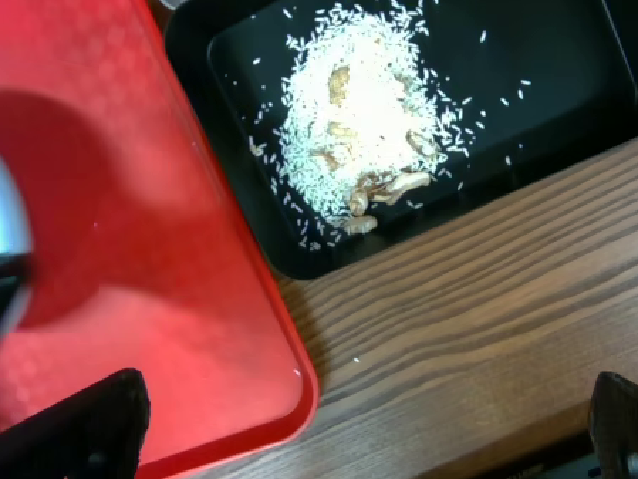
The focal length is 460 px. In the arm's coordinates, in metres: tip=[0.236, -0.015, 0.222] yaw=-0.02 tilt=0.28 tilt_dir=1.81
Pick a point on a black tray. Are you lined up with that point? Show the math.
Black tray: at (576, 20)
Spot straight below the gripper: (393, 226)
Offset right in the image ≈ 0.112 m
Offset up in the image ≈ 0.131 m
Image right, in the arm's axes = (cos(yaw), sin(yaw)) = (cos(-0.02), sin(-0.02)) = (1.000, -0.020)
Image up, in the arm's axes = (-sin(yaw), cos(yaw)) = (0.020, 1.000)
Move = offset right · image right + offset up · image up = 0.112 · (1.000, -0.020) + 0.131 · (0.020, 1.000) = (0.115, 0.129) m
Target = tip + move = (0.236, -0.015) + (0.115, 0.129) = (0.351, 0.114) m
Distance to move = √(0.115² + 0.129²) = 0.173 m
Lined up (within 0.02 m)? 0.173 ≥ 0.02, so no
